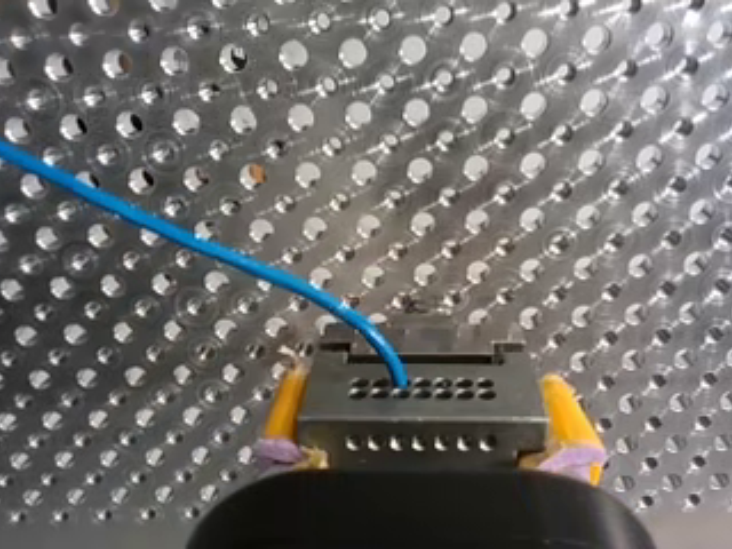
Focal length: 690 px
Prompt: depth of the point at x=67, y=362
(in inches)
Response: 11.6 inches.

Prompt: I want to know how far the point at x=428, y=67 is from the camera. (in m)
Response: 0.242 metres.

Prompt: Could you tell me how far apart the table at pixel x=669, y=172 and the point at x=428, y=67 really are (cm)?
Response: 9.6 centimetres.

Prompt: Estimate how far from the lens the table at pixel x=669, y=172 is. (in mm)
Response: 248 millimetres.

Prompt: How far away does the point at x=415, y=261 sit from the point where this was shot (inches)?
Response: 10.6 inches.

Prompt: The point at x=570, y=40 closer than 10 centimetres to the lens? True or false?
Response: False.

